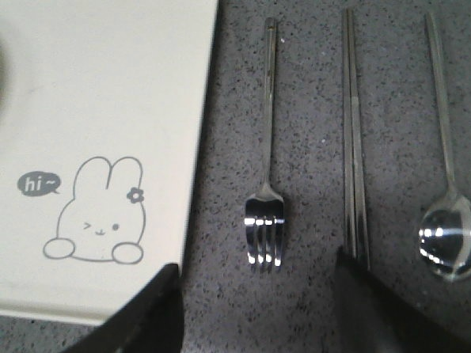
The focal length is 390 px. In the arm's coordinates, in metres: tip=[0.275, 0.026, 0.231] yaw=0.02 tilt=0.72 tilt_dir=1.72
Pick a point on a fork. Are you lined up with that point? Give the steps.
Fork: at (264, 221)
Spot straight below the gripper: (283, 306)
Error right in the picture ≈ -0.008 m
Error up in the picture ≈ 0.048 m
Picture right, in the arm's axes = (cos(yaw), sin(yaw)) = (cos(0.02), sin(0.02)) = (1.000, 0.020)
Picture up, in the arm's axes = (-sin(yaw), cos(yaw)) = (-0.020, 1.000)
Move = error right * picture right + error up * picture up = -0.008 * (1.000, 0.020) + 0.048 * (-0.020, 1.000) = (-0.009, 0.048) m
Goal = tip + move = (0.275, 0.026) + (-0.009, 0.048) = (0.266, 0.074) m
Length of the move = sqrt((-0.009)^2 + 0.048^2) = 0.049 m
Lined up (within 0.02 m)? 0.049 >= 0.02, so no
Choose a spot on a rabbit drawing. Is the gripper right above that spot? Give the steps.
Rabbit drawing: at (100, 223)
Spot straight below the gripper: (283, 306)
Error right in the picture ≈ -0.117 m
Error up in the picture ≈ 0.054 m
Picture right, in the arm's axes = (cos(yaw), sin(yaw)) = (cos(0.02), sin(0.02)) = (1.000, 0.020)
Picture up, in the arm's axes = (-sin(yaw), cos(yaw)) = (-0.020, 1.000)
Move = error right * picture right + error up * picture up = -0.117 * (1.000, 0.020) + 0.054 * (-0.020, 1.000) = (-0.118, 0.052) m
Goal = tip + move = (0.275, 0.026) + (-0.118, 0.052) = (0.157, 0.078) m
Length of the move = sqrt((-0.118)^2 + 0.052^2) = 0.129 m
Lined up (within 0.02 m)? 0.129 >= 0.02, so no
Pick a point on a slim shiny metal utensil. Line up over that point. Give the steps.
Slim shiny metal utensil: at (356, 221)
Spot straight below the gripper: (283, 306)
Error right in the picture ≈ 0.047 m
Error up in the picture ≈ 0.048 m
Picture right, in the arm's axes = (cos(yaw), sin(yaw)) = (cos(0.02), sin(0.02)) = (1.000, 0.020)
Picture up, in the arm's axes = (-sin(yaw), cos(yaw)) = (-0.020, 1.000)
Move = error right * picture right + error up * picture up = 0.047 * (1.000, 0.020) + 0.048 * (-0.020, 1.000) = (0.046, 0.049) m
Goal = tip + move = (0.275, 0.026) + (0.046, 0.049) = (0.321, 0.075) m
Length of the move = sqrt(0.046^2 + 0.049^2) = 0.067 m
Already lined up (within 0.02 m)? 0.067 >= 0.02, so no
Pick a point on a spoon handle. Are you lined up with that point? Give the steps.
Spoon handle: at (435, 41)
Spot straight below the gripper: (283, 306)
Error right in the picture ≈ 0.113 m
Error up in the picture ≈ 0.174 m
Picture right, in the arm's axes = (cos(yaw), sin(yaw)) = (cos(0.02), sin(0.02)) = (1.000, 0.020)
Picture up, in the arm's axes = (-sin(yaw), cos(yaw)) = (-0.020, 1.000)
Move = error right * picture right + error up * picture up = 0.113 * (1.000, 0.020) + 0.174 * (-0.020, 1.000) = (0.110, 0.176) m
Goal = tip + move = (0.275, 0.026) + (0.110, 0.176) = (0.385, 0.202) m
Length of the move = sqrt(0.110^2 + 0.176^2) = 0.208 m
Lined up (within 0.02 m)? 0.208 >= 0.02, so no
